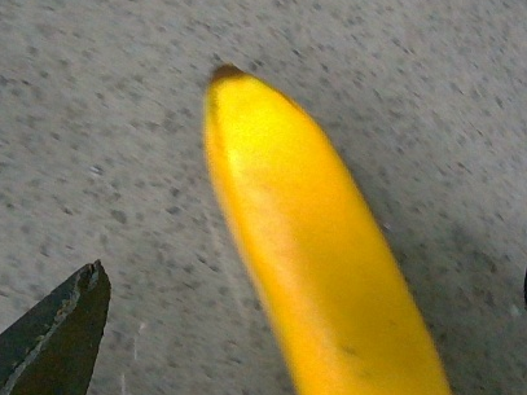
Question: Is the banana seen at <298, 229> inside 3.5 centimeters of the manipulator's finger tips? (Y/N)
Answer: Y

